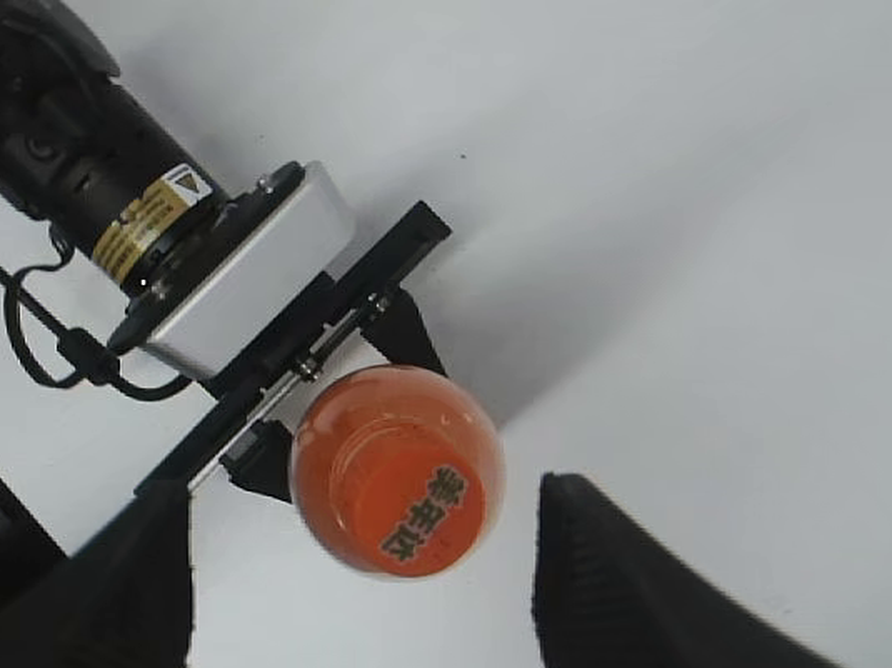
my fingertips and the label at (179,190): how far apart?

Approximately 20.9 centimeters

Within 2.9 centimeters, is the end effector aimed at the bottle at (397,453)?

Yes

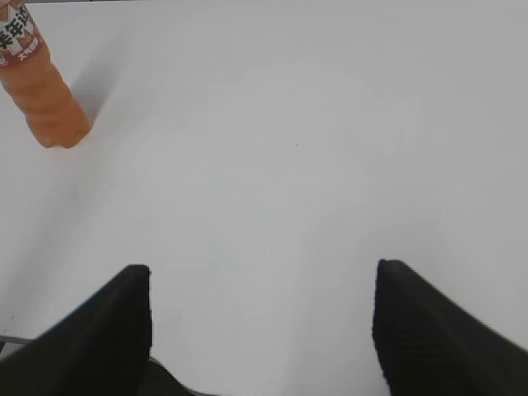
my fingertips and the bottle at (8,41): how far apart?

Approximately 30.9 centimeters

